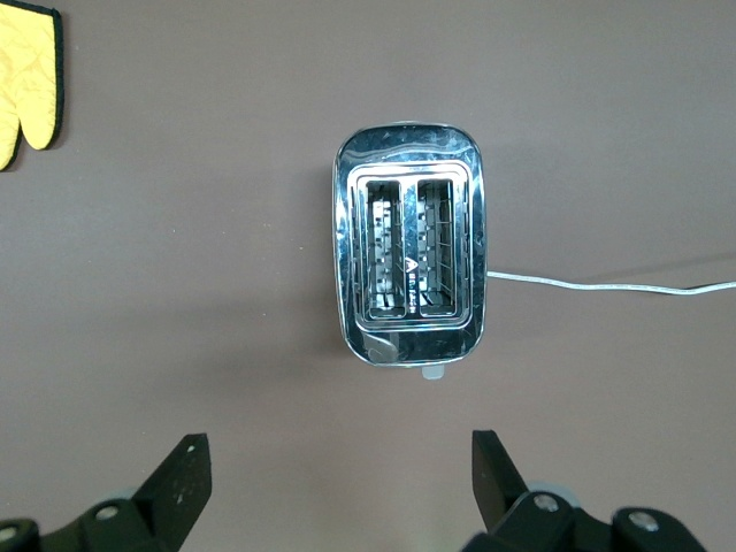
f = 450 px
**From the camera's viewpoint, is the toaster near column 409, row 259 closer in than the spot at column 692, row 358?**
yes

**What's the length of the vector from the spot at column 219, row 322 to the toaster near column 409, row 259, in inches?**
13.1 in

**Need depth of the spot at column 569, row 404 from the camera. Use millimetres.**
659 mm

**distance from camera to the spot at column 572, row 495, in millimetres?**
674 mm

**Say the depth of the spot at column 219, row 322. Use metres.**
0.644 m

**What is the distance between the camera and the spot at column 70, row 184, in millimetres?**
621 mm

